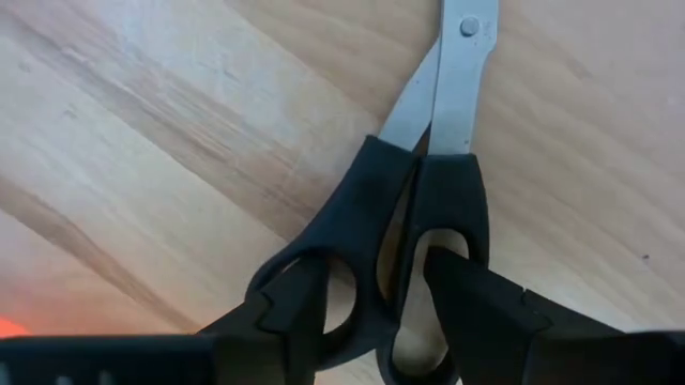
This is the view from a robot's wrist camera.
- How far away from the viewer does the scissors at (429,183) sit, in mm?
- 86 mm
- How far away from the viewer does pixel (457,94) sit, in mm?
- 84 mm
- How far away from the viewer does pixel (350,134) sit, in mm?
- 86 mm
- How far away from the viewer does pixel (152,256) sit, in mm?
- 89 mm
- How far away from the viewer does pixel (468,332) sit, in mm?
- 80 mm
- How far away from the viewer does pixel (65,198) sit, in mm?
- 87 mm
